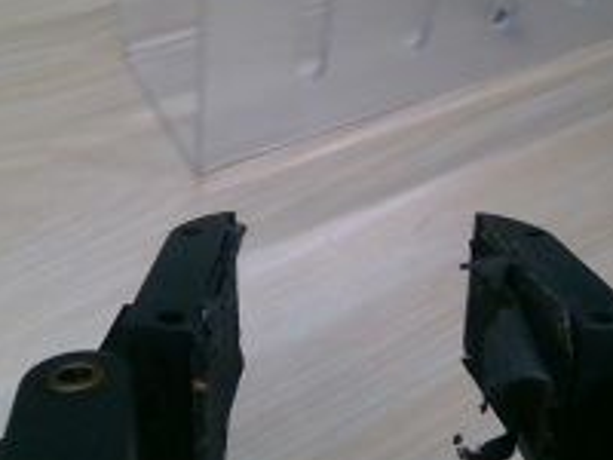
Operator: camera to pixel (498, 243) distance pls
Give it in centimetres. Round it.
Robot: 10
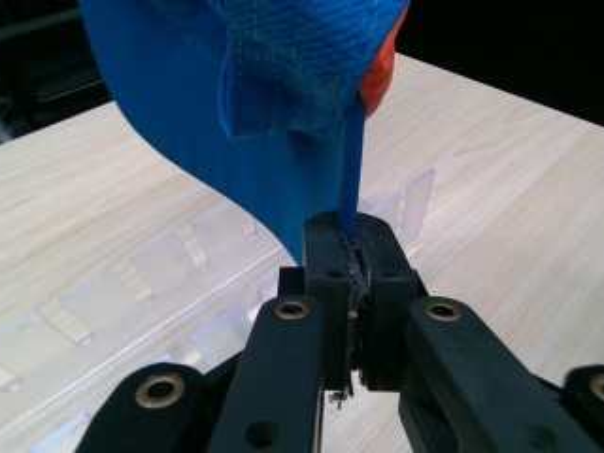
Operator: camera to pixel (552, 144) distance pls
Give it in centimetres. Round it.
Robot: 39
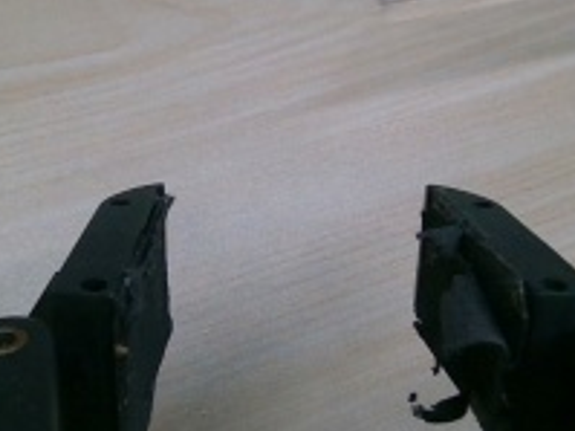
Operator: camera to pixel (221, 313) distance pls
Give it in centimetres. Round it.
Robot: 14
